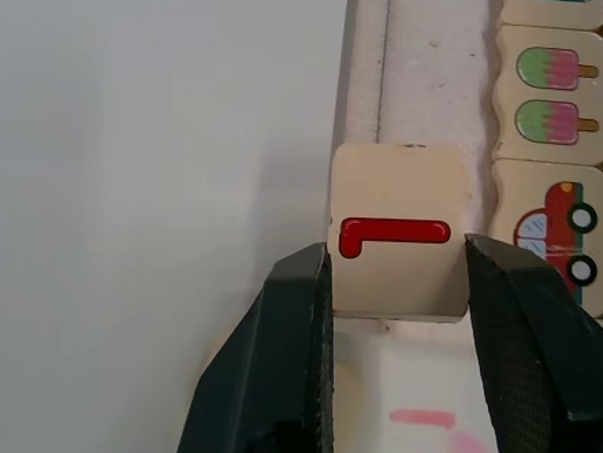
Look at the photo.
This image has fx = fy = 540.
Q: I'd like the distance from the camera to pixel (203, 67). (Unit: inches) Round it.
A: About 6 in
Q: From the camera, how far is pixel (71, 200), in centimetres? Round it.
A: About 14 cm
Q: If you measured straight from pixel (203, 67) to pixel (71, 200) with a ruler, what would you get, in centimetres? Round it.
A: About 5 cm
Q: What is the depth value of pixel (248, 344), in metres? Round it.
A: About 0.07 m
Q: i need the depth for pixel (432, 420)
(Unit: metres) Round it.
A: About 0.12 m
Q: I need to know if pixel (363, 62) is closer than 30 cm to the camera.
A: Yes
